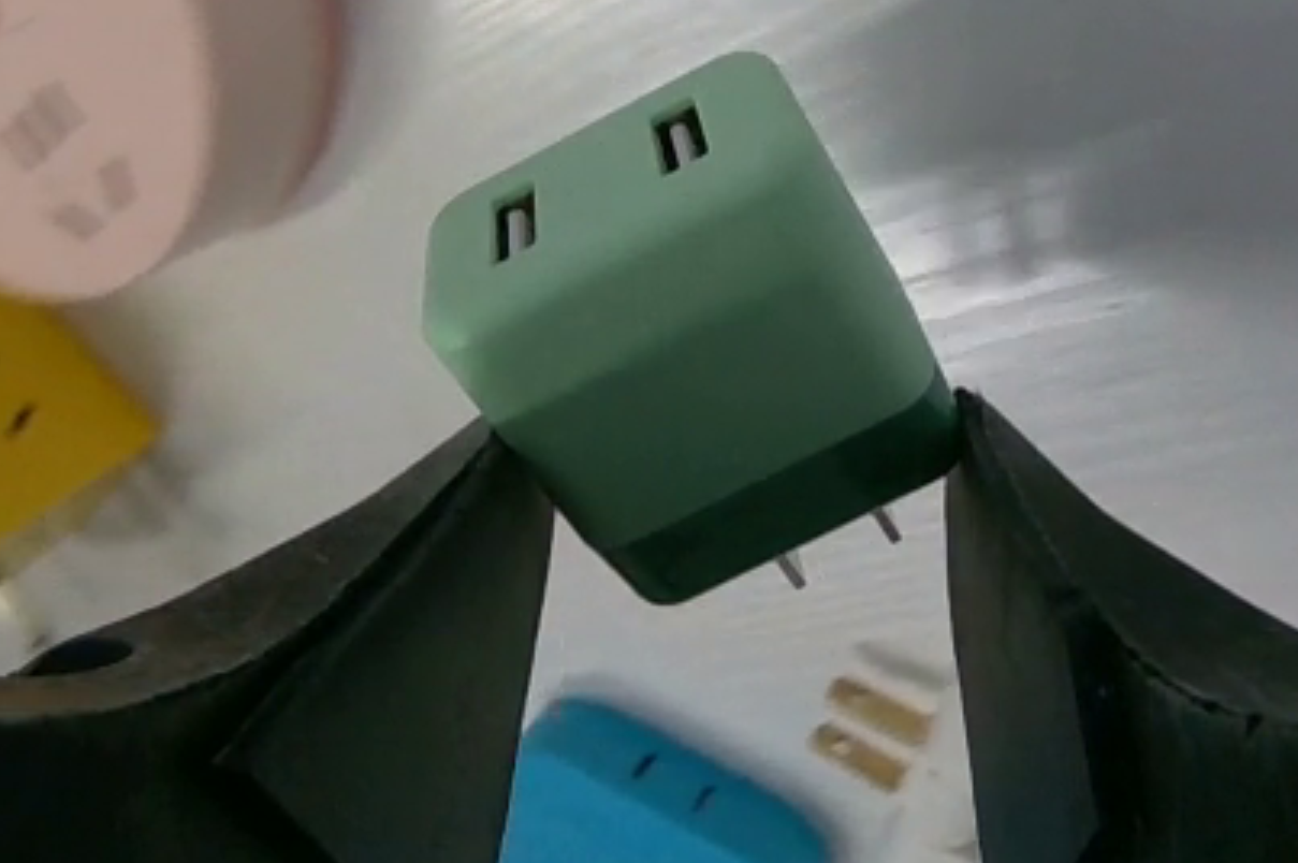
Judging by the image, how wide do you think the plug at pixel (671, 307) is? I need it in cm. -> 4.0 cm.
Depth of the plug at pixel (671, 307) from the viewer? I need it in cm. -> 11.5 cm.
